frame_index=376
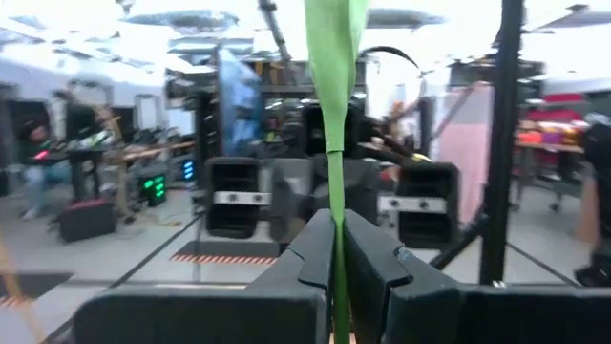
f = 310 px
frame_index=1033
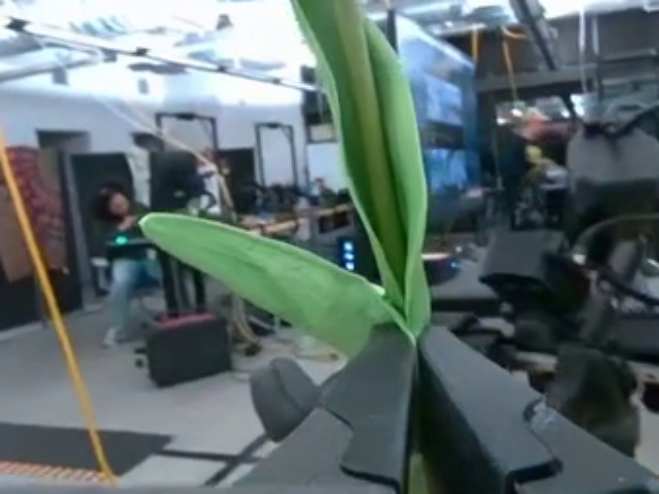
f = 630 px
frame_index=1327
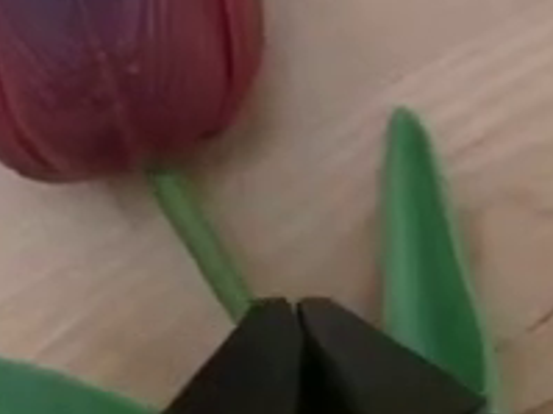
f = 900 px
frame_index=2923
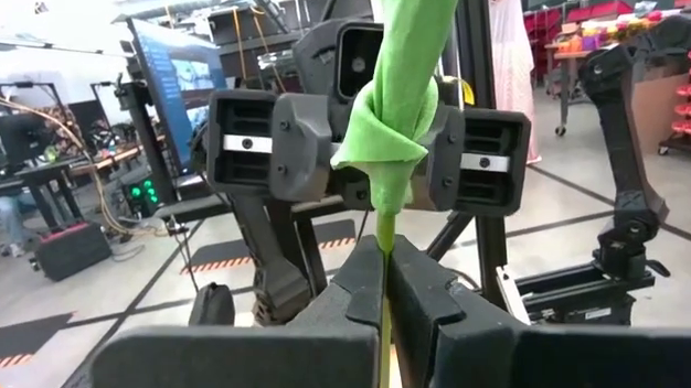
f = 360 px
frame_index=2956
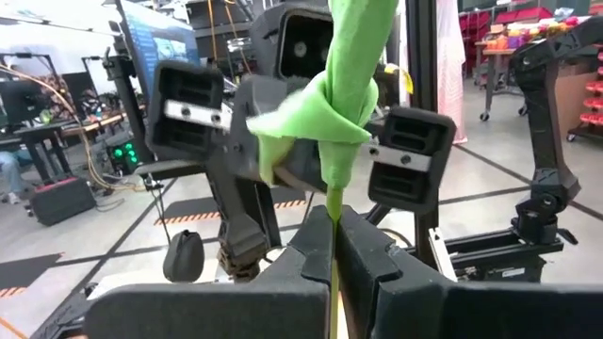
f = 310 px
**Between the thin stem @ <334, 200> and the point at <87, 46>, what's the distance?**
Around 6.14 metres.

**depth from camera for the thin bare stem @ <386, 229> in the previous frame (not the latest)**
That's 0.10 metres.

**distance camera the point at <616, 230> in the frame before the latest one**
0.59 metres or so.

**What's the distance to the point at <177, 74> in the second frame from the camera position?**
5.66 metres.

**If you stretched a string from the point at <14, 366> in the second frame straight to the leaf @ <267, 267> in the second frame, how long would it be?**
They're about 5.44 metres apart.

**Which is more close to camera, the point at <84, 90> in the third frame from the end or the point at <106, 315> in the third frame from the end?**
The point at <84, 90> in the third frame from the end, I think.

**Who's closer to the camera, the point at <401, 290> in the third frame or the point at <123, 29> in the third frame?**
The point at <123, 29> in the third frame is nearer the lens.

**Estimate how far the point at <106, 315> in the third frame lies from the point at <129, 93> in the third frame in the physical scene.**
Approximately 0.04 metres.

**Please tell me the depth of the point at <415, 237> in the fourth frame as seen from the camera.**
Somewhere near 2.54 metres.

